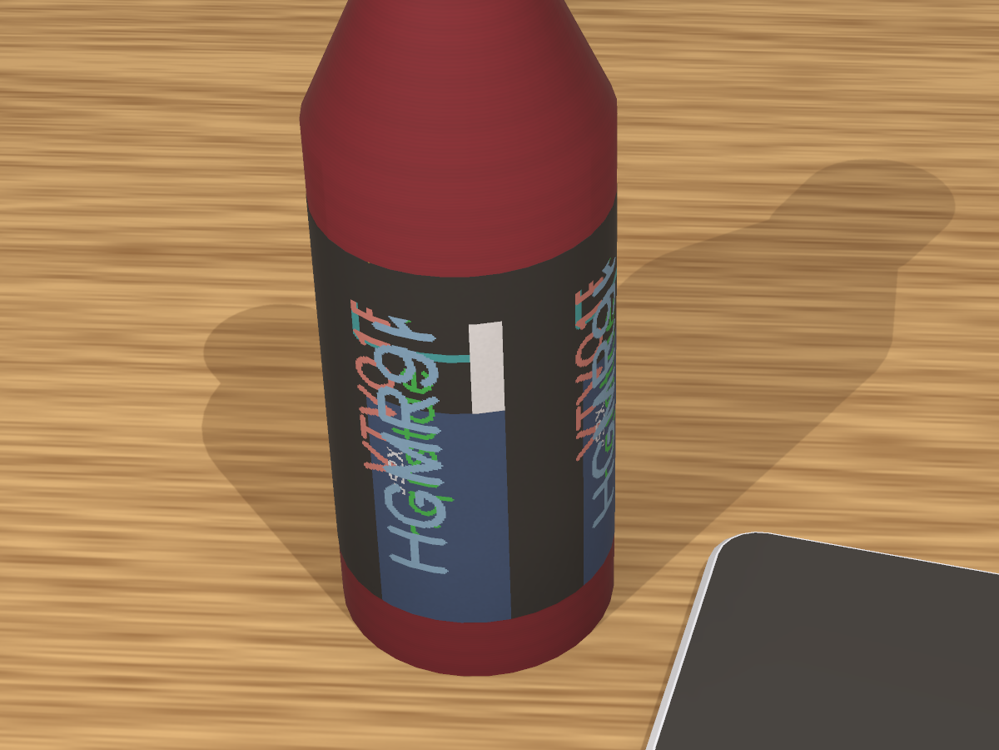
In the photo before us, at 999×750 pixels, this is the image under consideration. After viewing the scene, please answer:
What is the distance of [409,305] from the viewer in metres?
0.404

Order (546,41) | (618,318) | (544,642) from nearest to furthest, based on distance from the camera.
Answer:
1. (546,41)
2. (544,642)
3. (618,318)

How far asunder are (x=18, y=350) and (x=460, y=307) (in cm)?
17.9

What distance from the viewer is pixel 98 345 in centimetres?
54.6

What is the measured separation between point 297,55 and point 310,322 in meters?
0.124

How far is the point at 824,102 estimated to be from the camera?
62.2cm

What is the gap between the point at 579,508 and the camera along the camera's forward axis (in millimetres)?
444

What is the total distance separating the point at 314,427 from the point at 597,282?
0.124 meters

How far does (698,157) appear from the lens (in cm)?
60.2

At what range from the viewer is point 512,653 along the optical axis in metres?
0.457

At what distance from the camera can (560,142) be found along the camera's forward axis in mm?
392

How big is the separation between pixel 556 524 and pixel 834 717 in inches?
2.51

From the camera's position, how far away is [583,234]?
0.405 metres

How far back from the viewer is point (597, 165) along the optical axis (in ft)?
1.313

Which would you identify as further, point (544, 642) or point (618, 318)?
point (618, 318)

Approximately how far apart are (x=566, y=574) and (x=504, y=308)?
0.230 feet

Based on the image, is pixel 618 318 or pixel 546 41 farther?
pixel 618 318

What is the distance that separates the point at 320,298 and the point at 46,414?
12.7 centimetres

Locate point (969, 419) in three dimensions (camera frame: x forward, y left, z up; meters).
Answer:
(0.517, -0.105, -0.010)

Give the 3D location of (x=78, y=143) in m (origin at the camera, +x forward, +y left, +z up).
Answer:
(0.615, 0.112, 0.061)

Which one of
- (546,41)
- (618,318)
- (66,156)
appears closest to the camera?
(546,41)

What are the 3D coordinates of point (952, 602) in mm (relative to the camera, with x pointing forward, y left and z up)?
(461, -90, -45)
